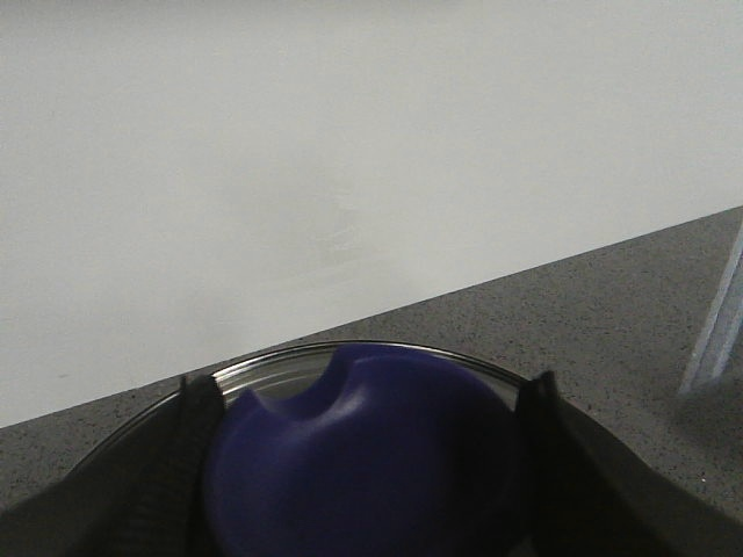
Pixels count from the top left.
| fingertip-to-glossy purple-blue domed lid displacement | 5 millimeters to the right, then 7 millimeters down, then 3 millimeters back |
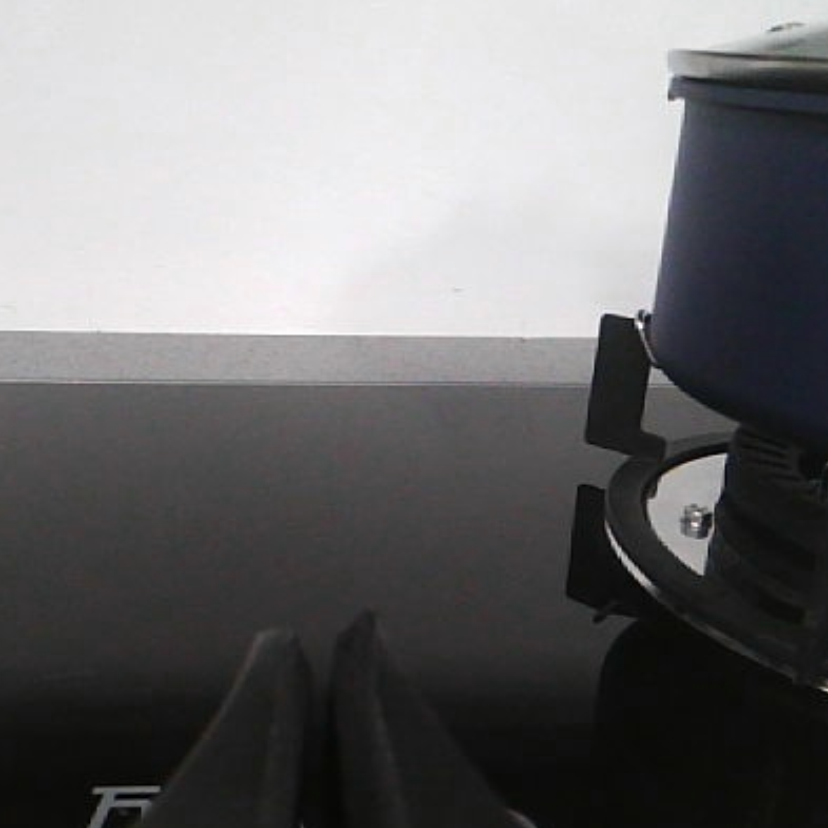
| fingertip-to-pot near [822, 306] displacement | 120 millimeters to the right, then 9 millimeters up, then 140 millimeters forward |
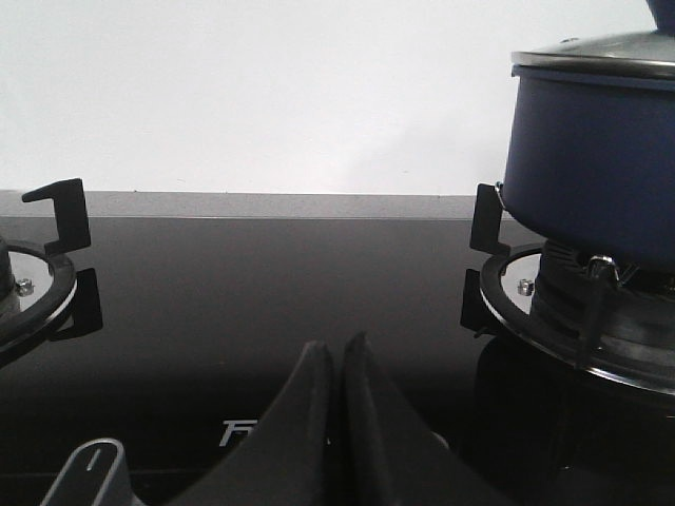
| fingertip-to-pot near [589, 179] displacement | 120 millimeters to the right, then 9 millimeters up, then 140 millimeters forward |
